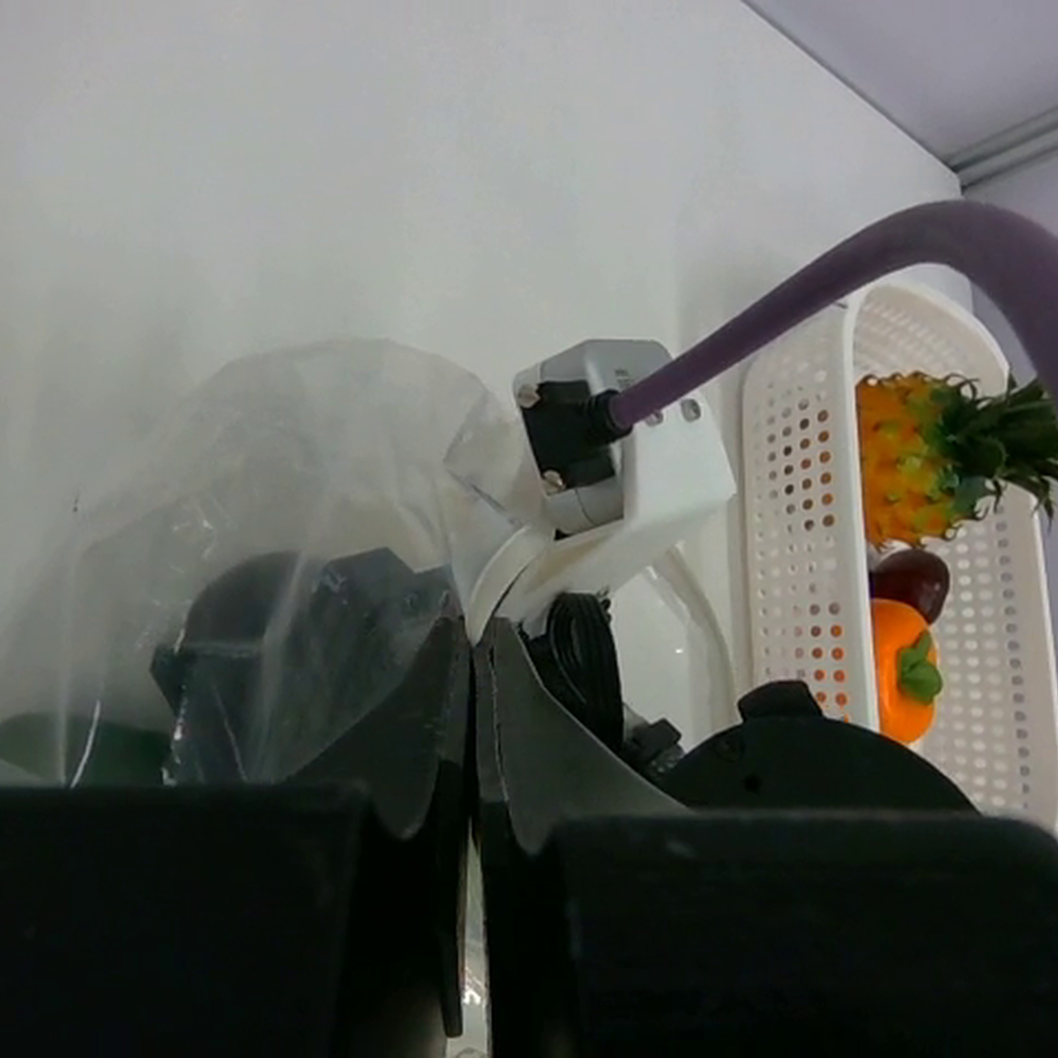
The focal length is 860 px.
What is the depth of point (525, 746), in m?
0.089
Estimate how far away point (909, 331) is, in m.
0.557
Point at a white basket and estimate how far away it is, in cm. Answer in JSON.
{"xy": [997, 739], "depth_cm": 57.2}
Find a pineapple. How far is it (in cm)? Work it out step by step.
Position in the image: (944, 446)
Opposite edges: (961, 380), (974, 518)
Span in pixels = √((974 - 961)² + (518 - 380)²) = 139 px
Real span ≈ 7.8 cm
Depth = focal length × real span / span in pixels = 860 × 7.8 / 139 = 48.3 cm
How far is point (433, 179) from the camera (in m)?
0.407
